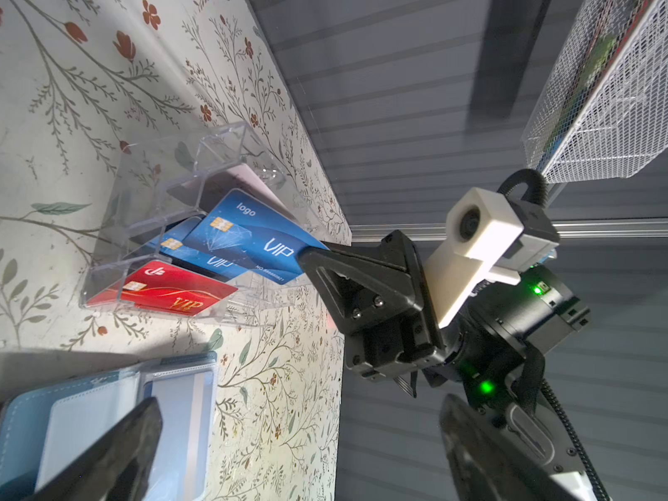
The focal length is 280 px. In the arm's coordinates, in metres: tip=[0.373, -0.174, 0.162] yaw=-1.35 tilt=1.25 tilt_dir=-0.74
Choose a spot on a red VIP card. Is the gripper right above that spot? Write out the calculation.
Red VIP card: at (166, 292)
Spot straight below the gripper: (36, 367)
Offset right in the picture: about 0.055 m
Offset up in the picture: about 0.035 m
Picture right, in the arm's axes = (cos(yaw), sin(yaw)) = (cos(-1.35), sin(-1.35)) = (0.219, -0.976)
Picture up, in the arm's axes = (-sin(yaw), cos(yaw)) = (0.976, 0.219)
Move = offset right * picture right + offset up * picture up = 0.055 * (0.219, -0.976) + 0.035 * (0.976, 0.219) = (0.046, -0.046) m
New position = tip + move = (0.373, -0.174) + (0.046, -0.046) = (0.419, -0.220) m
Length of the move = sqrt(0.046^2 + (-0.046)^2) = 0.065 m
Lined up (within 0.02 m)? 0.065 >= 0.02, so no
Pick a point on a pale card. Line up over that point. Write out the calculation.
Pale card: at (245, 173)
Spot straight below the gripper: (36, 367)
Offset right in the picture: about 0.041 m
Offset up in the picture: about 0.099 m
Picture right, in the arm's axes = (cos(yaw), sin(yaw)) = (cos(-1.35), sin(-1.35)) = (0.219, -0.976)
Picture up, in the arm's axes = (-sin(yaw), cos(yaw)) = (0.976, 0.219)
Move = offset right * picture right + offset up * picture up = 0.041 * (0.219, -0.976) + 0.099 * (0.976, 0.219) = (0.106, -0.018) m
New position = tip + move = (0.373, -0.174) + (0.106, -0.018) = (0.479, -0.192) m
Length of the move = sqrt(0.106^2 + (-0.018)^2) = 0.108 m
Lined up already (within 0.02 m)? 0.108 >= 0.02, so no
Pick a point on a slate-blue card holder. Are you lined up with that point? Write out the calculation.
Slate-blue card holder: at (24, 416)
Spot straight below the gripper: (36, 367)
Offset right in the picture: about -0.013 m
Offset up in the picture: about -0.014 m
Picture right, in the arm's axes = (cos(yaw), sin(yaw)) = (cos(-1.35), sin(-1.35)) = (0.219, -0.976)
Picture up, in the arm's axes = (-sin(yaw), cos(yaw)) = (0.976, 0.219)
Move = offset right * picture right + offset up * picture up = -0.013 * (0.219, -0.976) + (-0.014) * (0.976, 0.219) = (-0.017, 0.010) m
New position = tip + move = (0.373, -0.174) + (-0.017, 0.010) = (0.356, -0.164) m
Length of the move = sqrt((-0.017)^2 + 0.010^2) = 0.01972 m
Lined up (within 0.02 m)? 0.01972 < 0.02, so yes
